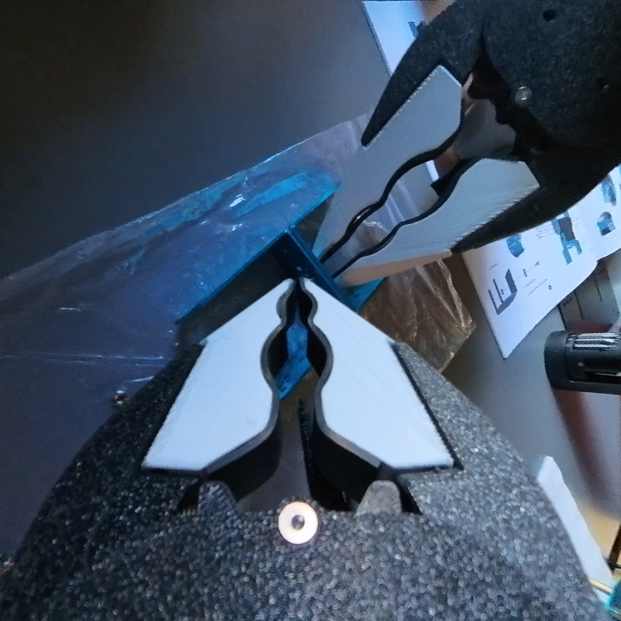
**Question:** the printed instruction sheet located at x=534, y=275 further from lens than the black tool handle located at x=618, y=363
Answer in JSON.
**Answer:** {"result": true}

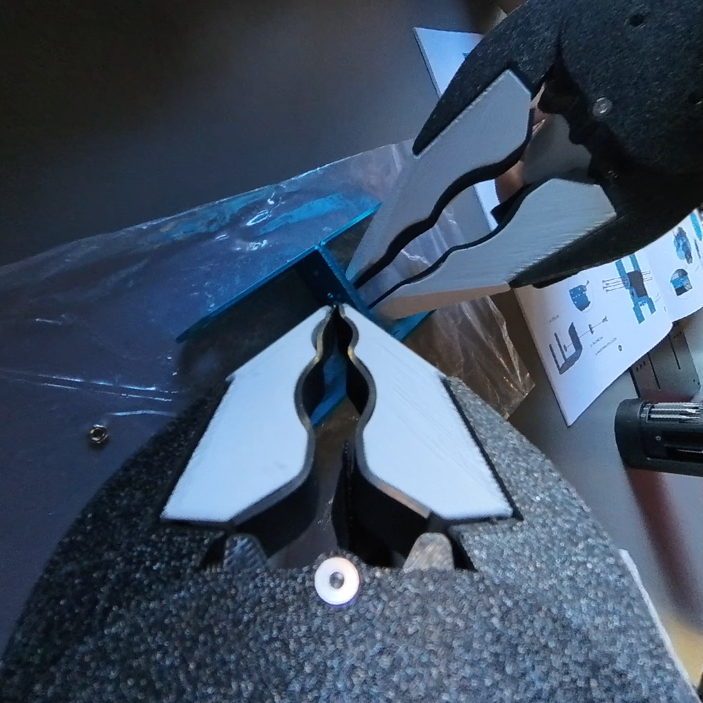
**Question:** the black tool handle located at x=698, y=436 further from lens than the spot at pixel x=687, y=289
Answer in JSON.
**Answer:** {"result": false}

